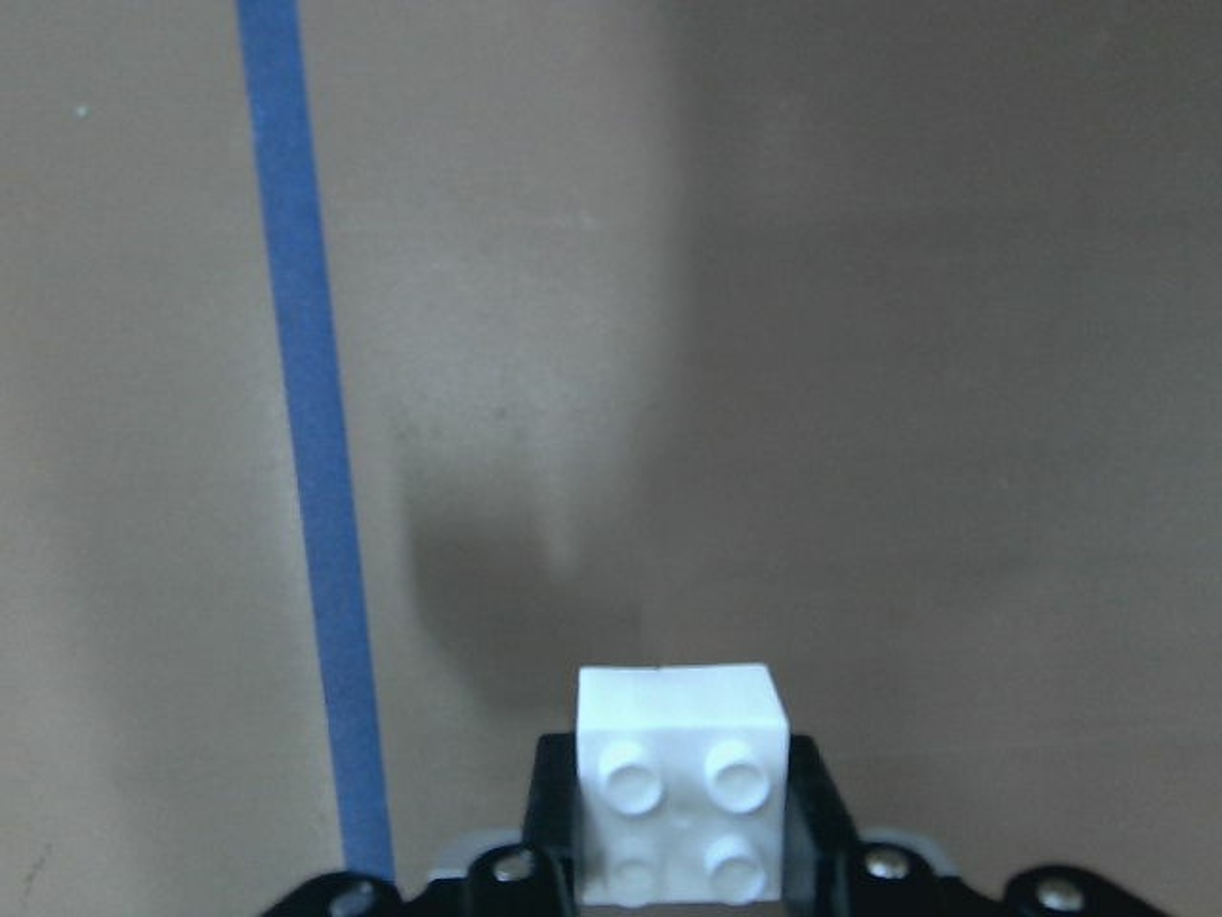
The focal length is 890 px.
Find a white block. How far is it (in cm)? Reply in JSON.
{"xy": [680, 746], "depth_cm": 13.8}
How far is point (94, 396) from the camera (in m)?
0.163
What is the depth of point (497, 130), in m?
0.152
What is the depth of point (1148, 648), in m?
0.172
